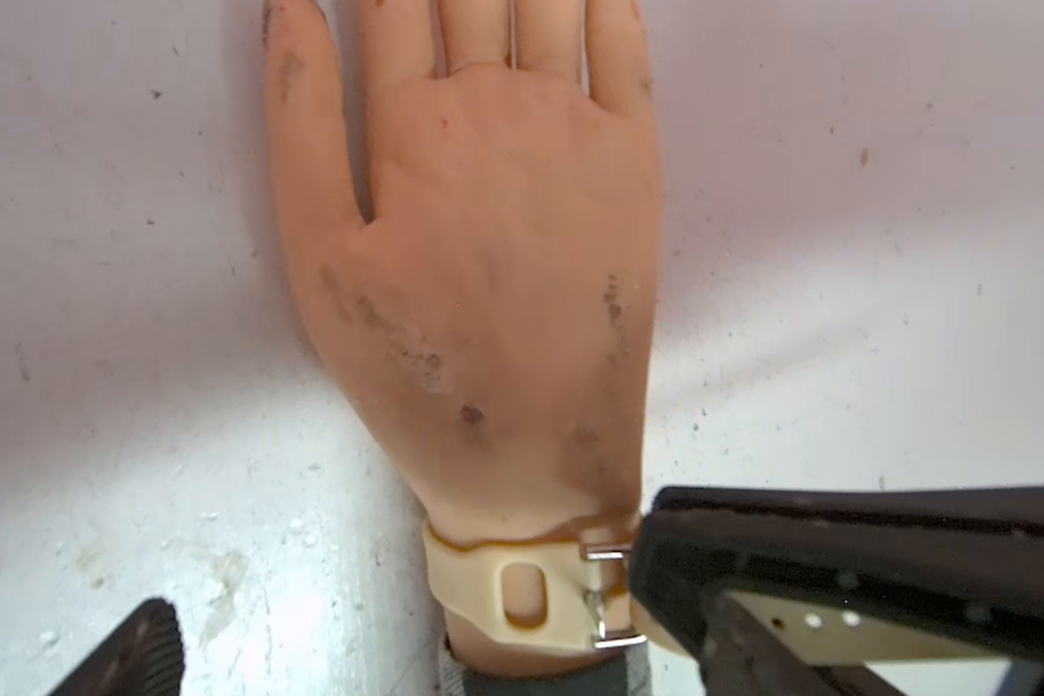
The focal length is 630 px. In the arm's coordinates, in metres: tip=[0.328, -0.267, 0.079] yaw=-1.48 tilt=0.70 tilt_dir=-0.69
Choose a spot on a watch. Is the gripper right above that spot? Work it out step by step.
Watch: pixel (514, 596)
Where the gripper would land: (293, 511)
Gap right in the image ~ 0.040 m
Gap up in the image ~ -0.015 m
Image right, in the arm's axes = (cos(yaw), sin(yaw)) = (cos(-1.48), sin(-1.48)) = (0.091, -0.996)
Image up, in the arm's axes = (-sin(yaw), cos(yaw)) = (0.996, 0.091)
Move = gap right * image right + gap up * image up = 0.040 * (0.091, -0.996) + (-0.015) * (0.996, 0.091) = (-0.011, -0.041) m
Goal = tip + move = (0.328, -0.267) + (-0.011, -0.041) = (0.317, -0.308) m
Length of the move = sqrt((-0.011)**2 + (-0.041)**2) = 0.042 m
Lined up (within 0.02 m)? 0.042 >= 0.02, so no
